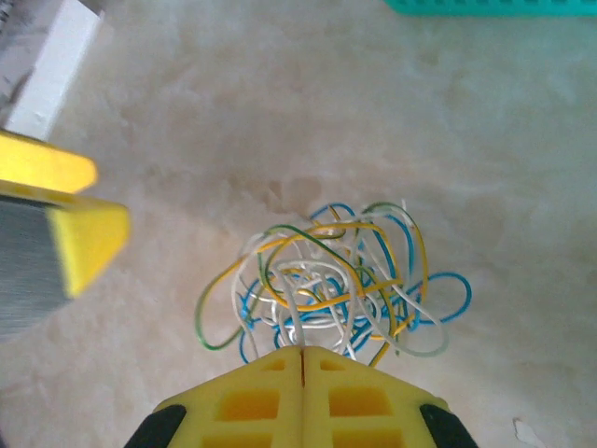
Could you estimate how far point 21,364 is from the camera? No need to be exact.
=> Approximately 0.33 m
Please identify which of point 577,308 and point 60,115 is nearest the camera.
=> Point 577,308
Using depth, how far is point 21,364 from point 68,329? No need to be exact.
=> Approximately 0.07 m
